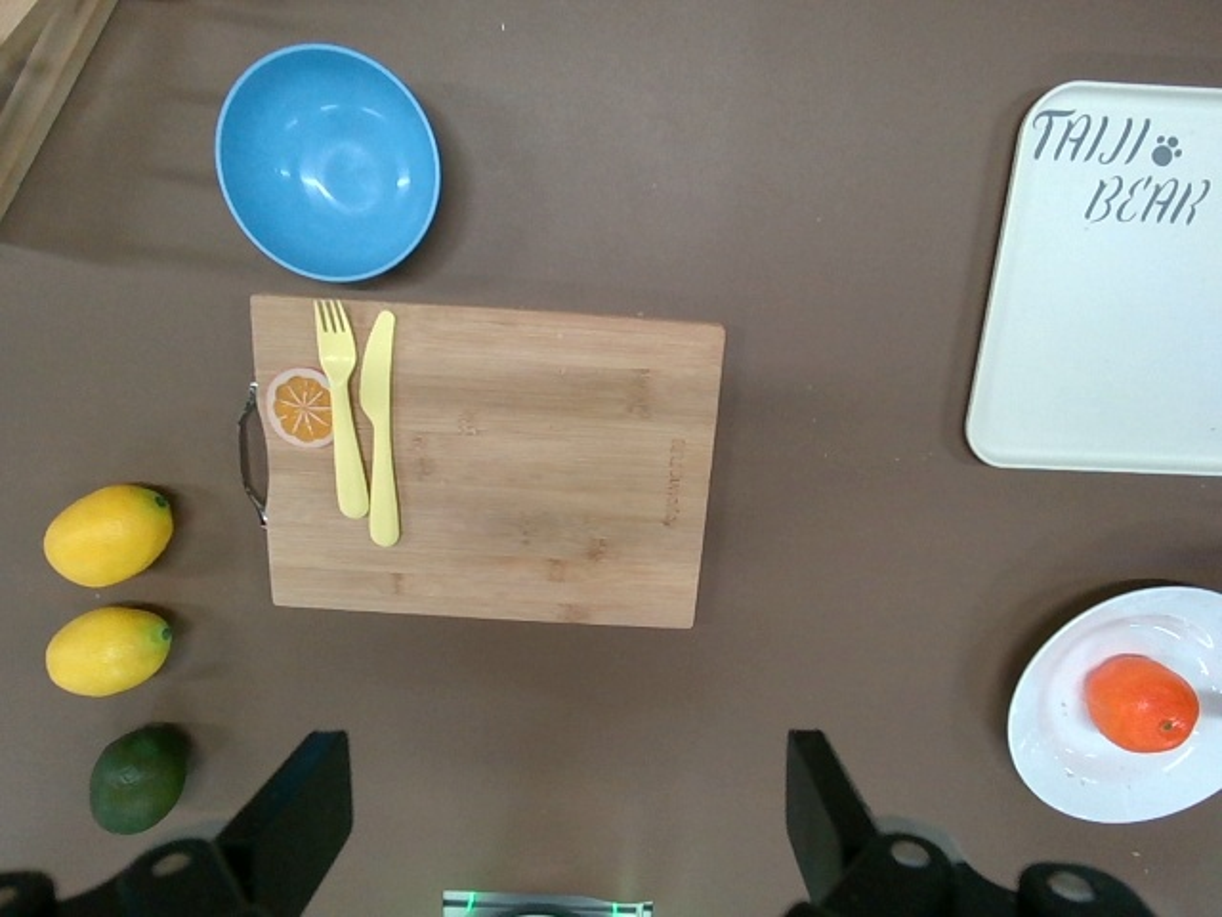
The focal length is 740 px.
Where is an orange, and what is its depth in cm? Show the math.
Location: (1138, 702)
Opposite edges: (1113, 742), (1164, 666)
Apparent size = √((1164 - 1113)² + (742 - 666)²) = 92 px
Actual size ≈ 7.3 cm
Distance = focal length × actual size / apparent size = 740 × 7.3 / 92 = 58.7 cm
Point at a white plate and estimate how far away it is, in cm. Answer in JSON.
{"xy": [1083, 774], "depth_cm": 63.9}
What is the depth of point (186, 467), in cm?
54.9
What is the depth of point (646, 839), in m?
0.66
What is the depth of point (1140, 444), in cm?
56.0
